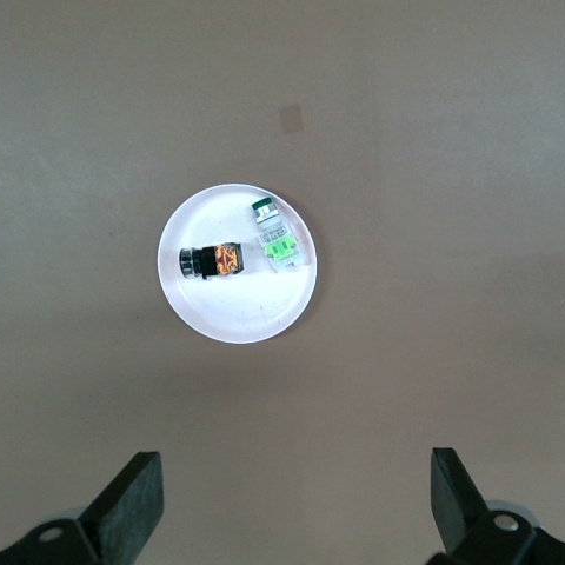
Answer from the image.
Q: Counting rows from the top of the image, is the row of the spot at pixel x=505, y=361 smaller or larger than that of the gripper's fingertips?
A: Smaller.
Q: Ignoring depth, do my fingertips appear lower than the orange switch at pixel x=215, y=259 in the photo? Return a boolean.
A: True.
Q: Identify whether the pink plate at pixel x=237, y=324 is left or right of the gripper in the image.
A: Left.
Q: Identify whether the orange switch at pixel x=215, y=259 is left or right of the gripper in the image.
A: Left.
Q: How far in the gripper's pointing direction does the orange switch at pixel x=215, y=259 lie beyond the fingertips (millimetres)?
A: 356 mm.
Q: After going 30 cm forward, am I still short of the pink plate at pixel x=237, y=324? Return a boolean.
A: True
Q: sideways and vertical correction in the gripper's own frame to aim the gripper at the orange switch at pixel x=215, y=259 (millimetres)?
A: Left: 117 mm, then up: 63 mm.
